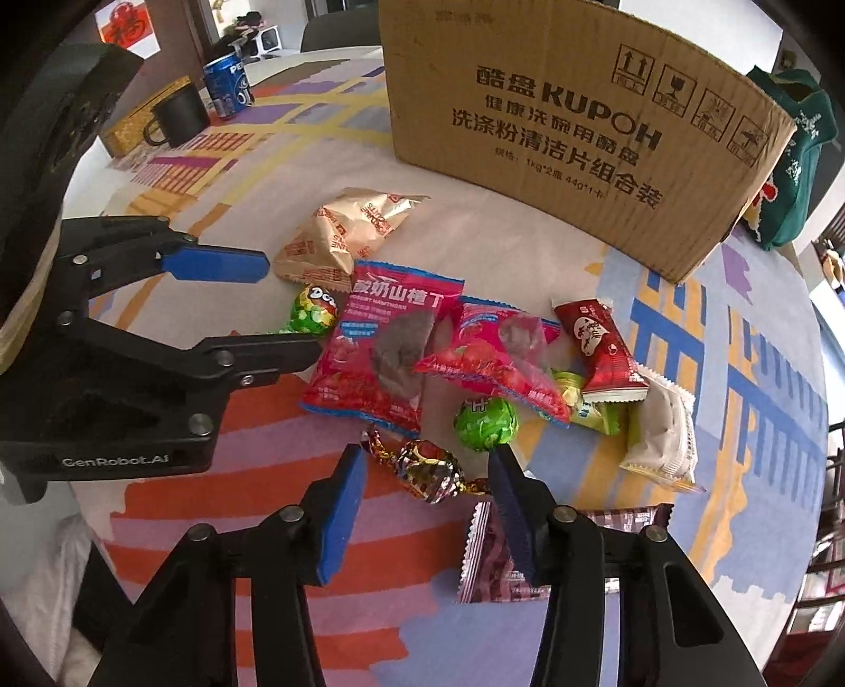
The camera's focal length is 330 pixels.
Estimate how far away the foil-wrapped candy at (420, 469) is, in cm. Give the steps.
Physical span ≈ 2.0 cm
Opposite edges: (407, 488), (438, 446)
Span in the image = sqrt((438 - 407)^2 + (488 - 446)^2) = 52 px
Depth = focal length * physical span / span in the image = 330 * 2.0 / 52 = 12.7 cm
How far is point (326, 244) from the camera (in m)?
0.144
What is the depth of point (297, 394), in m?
0.148
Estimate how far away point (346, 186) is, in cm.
20.8
